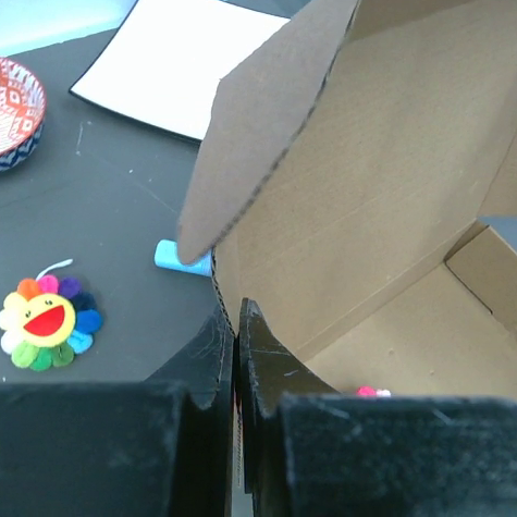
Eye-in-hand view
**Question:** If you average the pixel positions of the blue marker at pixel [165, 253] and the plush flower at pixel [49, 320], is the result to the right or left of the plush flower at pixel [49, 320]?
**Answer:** Right.

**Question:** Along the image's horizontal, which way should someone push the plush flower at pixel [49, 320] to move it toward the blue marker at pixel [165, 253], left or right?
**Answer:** Right.

